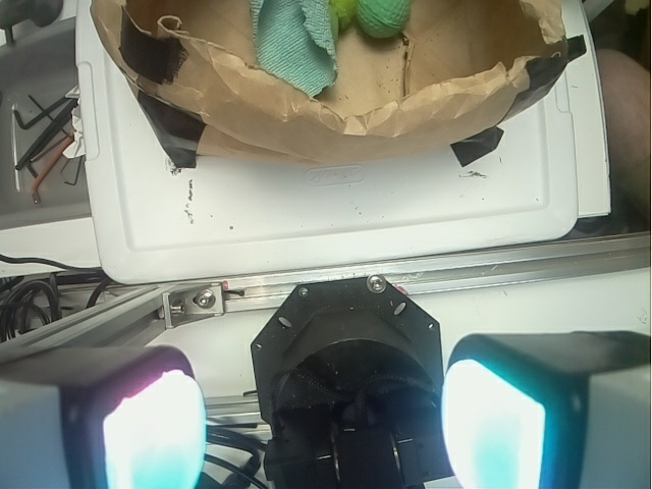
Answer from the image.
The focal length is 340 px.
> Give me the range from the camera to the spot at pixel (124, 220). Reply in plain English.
Approximately 283 mm.
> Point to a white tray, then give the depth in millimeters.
(336, 214), 280 mm
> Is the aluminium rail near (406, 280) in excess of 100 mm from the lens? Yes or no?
Yes.
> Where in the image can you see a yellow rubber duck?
I'd need a view that shows the yellow rubber duck, and this one doesn't.
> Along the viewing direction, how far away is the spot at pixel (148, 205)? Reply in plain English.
The camera is 283 mm from the spot at pixel (148, 205).
